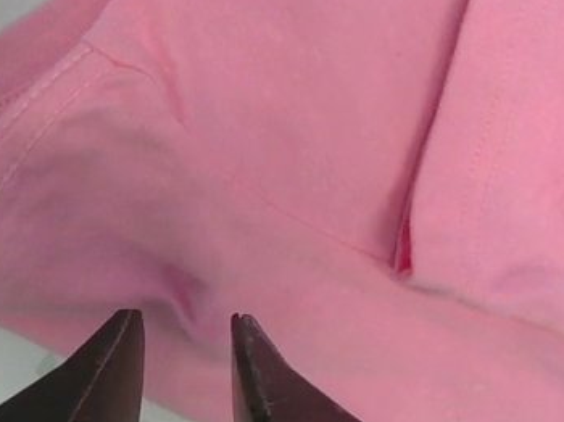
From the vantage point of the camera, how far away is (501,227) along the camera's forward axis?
0.191m

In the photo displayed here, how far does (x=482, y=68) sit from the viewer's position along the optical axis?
177 millimetres

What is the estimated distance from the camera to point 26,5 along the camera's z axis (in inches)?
5.81

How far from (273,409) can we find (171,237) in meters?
0.084

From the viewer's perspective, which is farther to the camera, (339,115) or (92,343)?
(339,115)

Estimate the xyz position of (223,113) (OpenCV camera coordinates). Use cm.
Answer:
(-1.6, -2.5, 16.3)

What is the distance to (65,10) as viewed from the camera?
0.150m

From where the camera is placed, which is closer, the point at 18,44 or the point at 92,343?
the point at 92,343

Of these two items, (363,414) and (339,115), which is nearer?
(339,115)

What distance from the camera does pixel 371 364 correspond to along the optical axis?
192mm

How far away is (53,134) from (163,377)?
0.254ft

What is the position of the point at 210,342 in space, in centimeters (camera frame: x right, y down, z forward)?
(-2.0, 3.7, 17.5)

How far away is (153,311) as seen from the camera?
0.553 feet

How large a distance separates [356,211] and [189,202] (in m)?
0.048

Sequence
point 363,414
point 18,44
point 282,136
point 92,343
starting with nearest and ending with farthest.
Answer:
point 92,343, point 18,44, point 282,136, point 363,414

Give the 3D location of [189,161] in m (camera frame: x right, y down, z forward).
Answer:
(-0.024, -0.013, 0.159)

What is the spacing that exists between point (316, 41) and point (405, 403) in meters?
0.113

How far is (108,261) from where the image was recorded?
0.527 ft

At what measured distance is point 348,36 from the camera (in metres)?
0.167

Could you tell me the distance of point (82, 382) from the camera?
9.3 centimetres

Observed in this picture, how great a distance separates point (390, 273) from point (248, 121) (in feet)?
0.198

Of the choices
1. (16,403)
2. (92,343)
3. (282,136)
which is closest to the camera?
(16,403)

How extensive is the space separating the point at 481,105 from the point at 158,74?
3.50 inches
